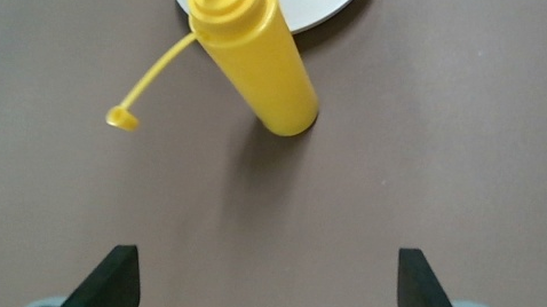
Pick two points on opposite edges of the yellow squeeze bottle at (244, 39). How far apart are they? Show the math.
Real span ≈ 4.5 cm
Edges: (216, 62), (280, 12)
Apparent span = √((280 - 216)² + (62 - 12)²) = 81 px
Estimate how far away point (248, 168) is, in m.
0.334
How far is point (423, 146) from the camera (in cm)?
31.4
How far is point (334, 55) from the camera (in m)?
0.360
